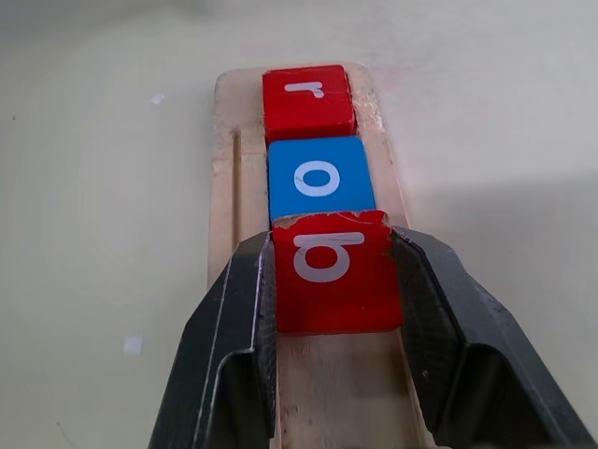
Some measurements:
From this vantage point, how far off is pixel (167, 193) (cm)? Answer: 12.5
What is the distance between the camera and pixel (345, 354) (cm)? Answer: 9.3
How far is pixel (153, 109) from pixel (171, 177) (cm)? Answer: 3.5
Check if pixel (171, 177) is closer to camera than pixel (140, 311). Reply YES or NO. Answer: NO.
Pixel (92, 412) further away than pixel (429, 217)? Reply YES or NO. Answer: NO.
